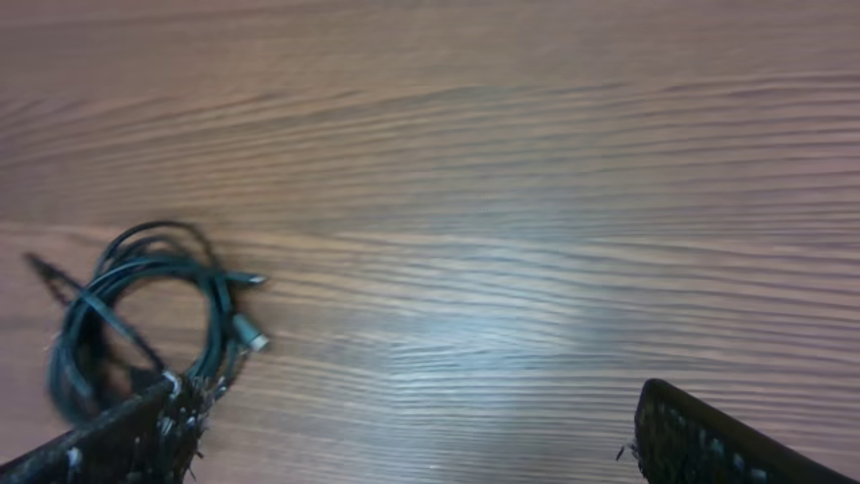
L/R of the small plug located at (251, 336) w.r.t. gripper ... Left.
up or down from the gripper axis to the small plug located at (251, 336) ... Down.
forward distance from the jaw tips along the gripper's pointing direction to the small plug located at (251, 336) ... 0.160 m.
